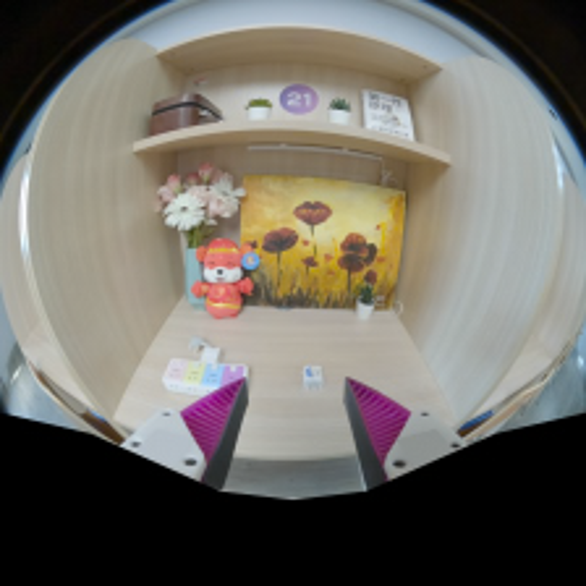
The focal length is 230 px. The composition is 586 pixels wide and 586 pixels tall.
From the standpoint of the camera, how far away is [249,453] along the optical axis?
356 mm

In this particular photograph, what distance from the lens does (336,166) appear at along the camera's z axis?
677mm

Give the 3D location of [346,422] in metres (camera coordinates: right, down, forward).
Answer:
(0.114, 0.279, 0.425)

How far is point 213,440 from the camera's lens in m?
0.079

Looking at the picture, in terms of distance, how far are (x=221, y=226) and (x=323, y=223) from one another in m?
0.355

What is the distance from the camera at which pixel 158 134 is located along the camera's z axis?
385 millimetres

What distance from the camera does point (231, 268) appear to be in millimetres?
677

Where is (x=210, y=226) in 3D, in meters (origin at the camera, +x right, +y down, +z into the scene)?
(-0.270, -0.215, 0.693)

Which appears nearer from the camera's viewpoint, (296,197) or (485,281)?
(485,281)

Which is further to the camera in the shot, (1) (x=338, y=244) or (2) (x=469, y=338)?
(1) (x=338, y=244)

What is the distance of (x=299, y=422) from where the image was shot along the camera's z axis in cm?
42.7

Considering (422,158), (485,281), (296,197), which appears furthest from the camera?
(296,197)

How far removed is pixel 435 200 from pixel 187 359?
0.818 metres

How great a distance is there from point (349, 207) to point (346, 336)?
40.6cm

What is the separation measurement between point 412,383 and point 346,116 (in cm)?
69.1

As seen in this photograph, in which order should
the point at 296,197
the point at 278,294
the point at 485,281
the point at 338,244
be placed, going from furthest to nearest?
the point at 278,294
the point at 338,244
the point at 296,197
the point at 485,281

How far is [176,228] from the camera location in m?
0.735

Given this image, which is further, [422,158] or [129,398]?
[422,158]

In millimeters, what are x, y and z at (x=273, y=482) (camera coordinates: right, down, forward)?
(-89, 843, 739)

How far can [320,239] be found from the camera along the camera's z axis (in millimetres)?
724

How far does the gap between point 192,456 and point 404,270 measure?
805mm

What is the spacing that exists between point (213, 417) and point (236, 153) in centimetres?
78.3

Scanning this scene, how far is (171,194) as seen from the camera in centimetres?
57.2
